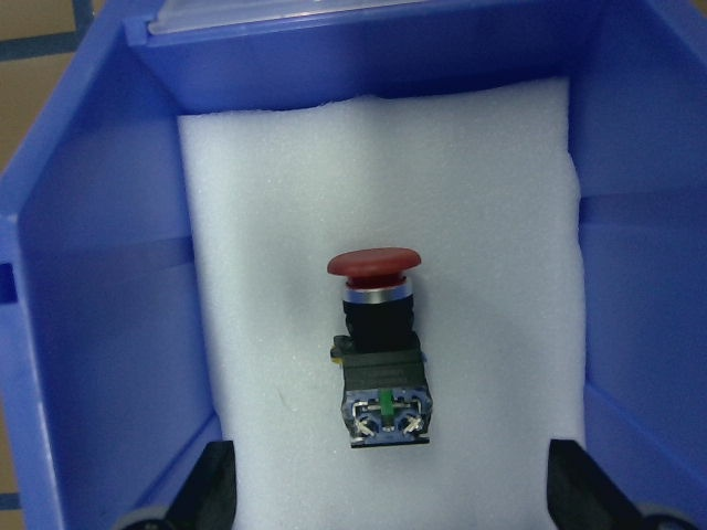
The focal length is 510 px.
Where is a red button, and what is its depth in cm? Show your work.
Pixel: (373, 267)
Edges: (328, 272), (419, 264)
Apparent size = sqrt((419 - 328)**2 + (272 - 264)**2) = 91 px
Actual size ~ 3.6 cm
Depth = focal length * actual size / apparent size = 510 * 3.6 / 91 = 20.2 cm
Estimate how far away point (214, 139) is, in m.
0.23
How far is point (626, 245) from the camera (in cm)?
18.5
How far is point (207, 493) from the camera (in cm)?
11.8
